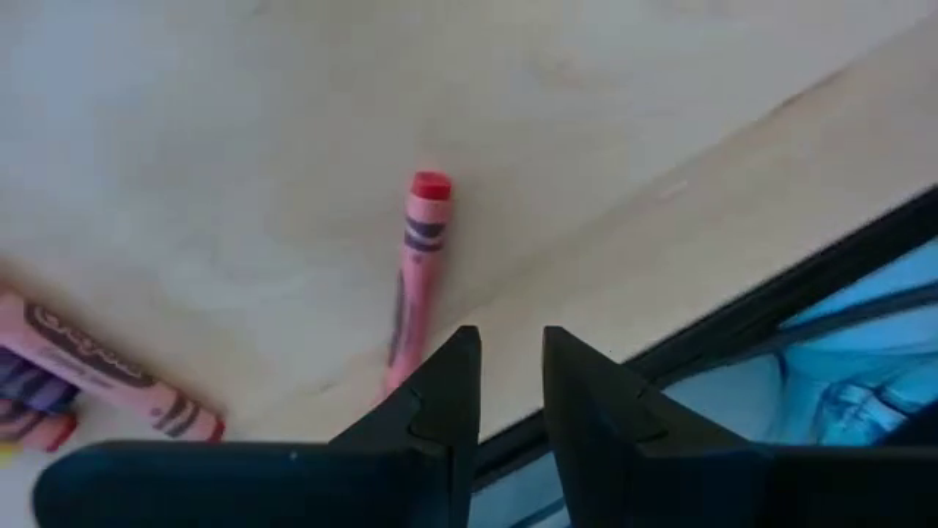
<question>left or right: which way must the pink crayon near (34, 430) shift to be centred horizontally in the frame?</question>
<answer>right</answer>
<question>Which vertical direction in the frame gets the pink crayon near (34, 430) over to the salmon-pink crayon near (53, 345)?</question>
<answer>up</answer>
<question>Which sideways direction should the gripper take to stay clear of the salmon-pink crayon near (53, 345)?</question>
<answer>right</answer>
